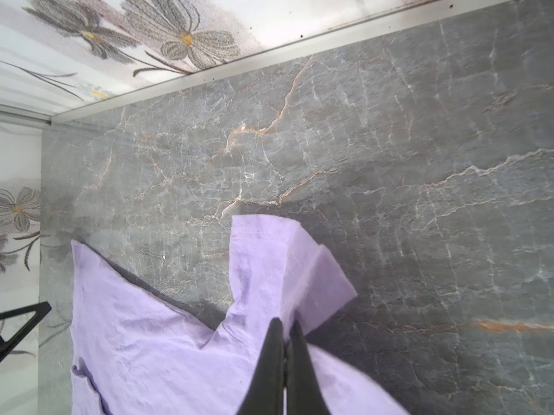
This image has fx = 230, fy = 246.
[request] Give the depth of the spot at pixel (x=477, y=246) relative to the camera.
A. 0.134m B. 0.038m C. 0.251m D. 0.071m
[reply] A. 0.134m
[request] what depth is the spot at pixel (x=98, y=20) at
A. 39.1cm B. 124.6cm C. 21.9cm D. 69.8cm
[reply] C. 21.9cm
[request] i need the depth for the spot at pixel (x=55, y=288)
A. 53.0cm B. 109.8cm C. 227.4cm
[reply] A. 53.0cm
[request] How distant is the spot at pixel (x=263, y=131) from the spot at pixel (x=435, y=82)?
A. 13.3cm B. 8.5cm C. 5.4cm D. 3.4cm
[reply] A. 13.3cm
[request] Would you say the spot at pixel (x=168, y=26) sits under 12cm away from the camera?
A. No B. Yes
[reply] A. No
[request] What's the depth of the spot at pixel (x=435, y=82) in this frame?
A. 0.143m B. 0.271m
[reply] A. 0.143m
